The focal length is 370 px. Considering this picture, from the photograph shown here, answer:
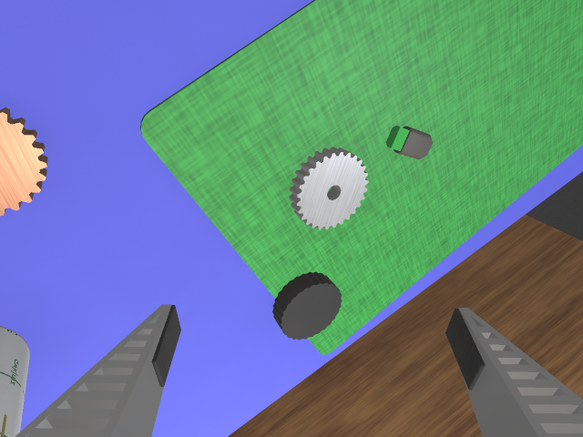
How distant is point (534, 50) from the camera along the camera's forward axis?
30.4cm

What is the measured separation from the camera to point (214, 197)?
22.9 centimetres

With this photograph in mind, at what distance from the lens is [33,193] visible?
184 millimetres

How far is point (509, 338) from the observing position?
2.091ft

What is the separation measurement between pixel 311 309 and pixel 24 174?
0.21 meters

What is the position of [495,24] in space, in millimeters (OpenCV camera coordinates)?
(151, -144, 271)

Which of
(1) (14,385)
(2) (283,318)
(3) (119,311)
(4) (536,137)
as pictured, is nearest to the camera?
(1) (14,385)

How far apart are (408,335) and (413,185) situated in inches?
18.98

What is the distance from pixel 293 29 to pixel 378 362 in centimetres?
62.8

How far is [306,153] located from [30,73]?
15.2cm

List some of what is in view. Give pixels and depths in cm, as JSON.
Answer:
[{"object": "gear", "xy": [318, 183], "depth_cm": 24.7}, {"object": "plug", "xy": [409, 142], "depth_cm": 27.1}, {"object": "cap", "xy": [307, 305], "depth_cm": 29.2}]

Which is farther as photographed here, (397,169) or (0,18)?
(397,169)

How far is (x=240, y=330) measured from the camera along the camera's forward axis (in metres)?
0.30

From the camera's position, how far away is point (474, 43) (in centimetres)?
27.0

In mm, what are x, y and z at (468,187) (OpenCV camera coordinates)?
(168, -30, 347)

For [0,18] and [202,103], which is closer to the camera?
[0,18]

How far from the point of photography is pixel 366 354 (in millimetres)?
703

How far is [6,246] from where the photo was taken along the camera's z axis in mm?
191
